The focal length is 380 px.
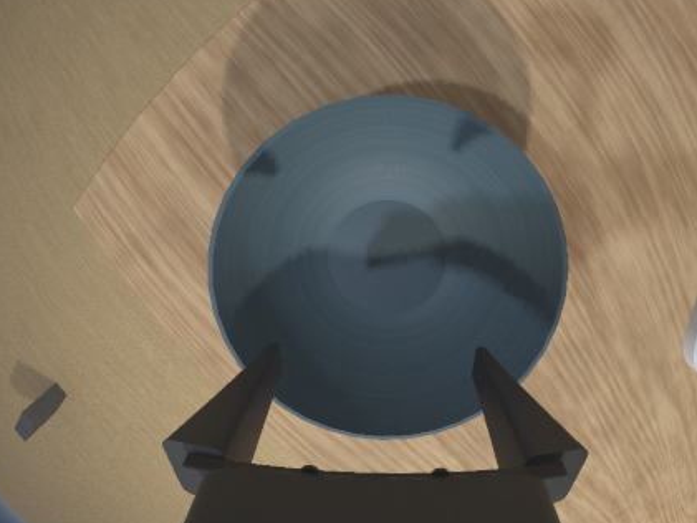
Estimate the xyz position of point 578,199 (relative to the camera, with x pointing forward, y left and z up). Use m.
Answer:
(0.228, -0.158, 0.044)

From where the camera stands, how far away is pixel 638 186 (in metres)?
0.220

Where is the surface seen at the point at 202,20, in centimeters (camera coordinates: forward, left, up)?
(101.8, 49.1, 78.3)

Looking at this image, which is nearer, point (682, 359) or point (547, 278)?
point (547, 278)

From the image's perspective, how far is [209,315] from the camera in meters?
0.275

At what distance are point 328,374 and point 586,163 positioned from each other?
0.228 m

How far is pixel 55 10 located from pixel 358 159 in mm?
1773

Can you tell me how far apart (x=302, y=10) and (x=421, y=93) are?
0.318 feet

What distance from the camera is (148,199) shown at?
25.5 centimetres

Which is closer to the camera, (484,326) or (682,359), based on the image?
(484,326)

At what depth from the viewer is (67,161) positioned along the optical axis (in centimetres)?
118.1

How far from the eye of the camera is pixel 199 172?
246 mm

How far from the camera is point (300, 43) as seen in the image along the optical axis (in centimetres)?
21.8

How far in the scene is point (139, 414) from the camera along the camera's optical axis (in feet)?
4.815

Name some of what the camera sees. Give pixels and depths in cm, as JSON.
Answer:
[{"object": "bowl", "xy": [388, 263], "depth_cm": 24.8}]

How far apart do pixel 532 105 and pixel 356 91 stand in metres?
0.115

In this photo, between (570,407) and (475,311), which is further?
(570,407)

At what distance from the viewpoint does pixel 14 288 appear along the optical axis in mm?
1371
